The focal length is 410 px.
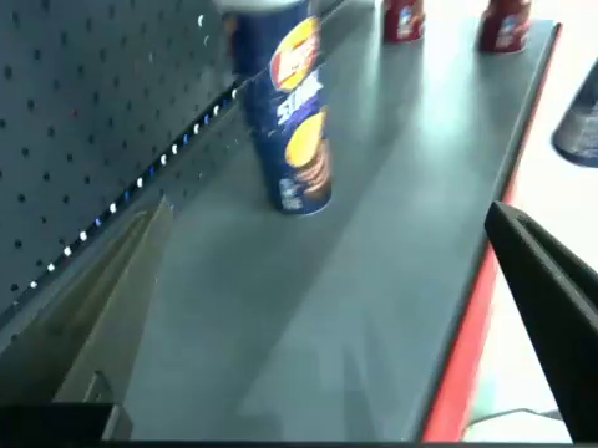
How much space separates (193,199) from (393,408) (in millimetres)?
250

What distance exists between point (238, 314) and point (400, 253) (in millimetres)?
140

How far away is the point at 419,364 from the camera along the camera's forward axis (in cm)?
27.1

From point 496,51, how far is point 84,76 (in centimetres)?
47.4

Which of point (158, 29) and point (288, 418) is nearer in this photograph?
point (288, 418)

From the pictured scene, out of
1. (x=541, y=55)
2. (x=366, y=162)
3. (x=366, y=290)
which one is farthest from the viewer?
(x=541, y=55)

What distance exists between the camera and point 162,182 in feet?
1.118

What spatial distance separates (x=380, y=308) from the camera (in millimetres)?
305

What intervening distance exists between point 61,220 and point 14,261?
0.121ft

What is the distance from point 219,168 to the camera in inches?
15.95

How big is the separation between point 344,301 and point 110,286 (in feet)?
0.798

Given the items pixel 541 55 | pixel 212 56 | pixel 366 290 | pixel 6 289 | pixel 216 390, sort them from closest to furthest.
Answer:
pixel 6 289, pixel 216 390, pixel 366 290, pixel 212 56, pixel 541 55

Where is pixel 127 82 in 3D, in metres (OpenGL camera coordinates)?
(-0.120, 0.099, -0.290)

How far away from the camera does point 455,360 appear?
10.70 inches

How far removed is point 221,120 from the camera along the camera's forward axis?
38.6 centimetres

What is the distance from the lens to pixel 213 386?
0.286 m

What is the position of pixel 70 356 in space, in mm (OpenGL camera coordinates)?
(-40, -23, -72)

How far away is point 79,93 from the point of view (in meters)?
0.261

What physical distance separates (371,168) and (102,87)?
0.253 meters

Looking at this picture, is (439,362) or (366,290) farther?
(366,290)

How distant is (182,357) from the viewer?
0.305 m

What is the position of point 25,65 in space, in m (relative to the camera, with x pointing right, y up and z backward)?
(-0.153, 0.089, -0.231)

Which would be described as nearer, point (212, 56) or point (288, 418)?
point (288, 418)
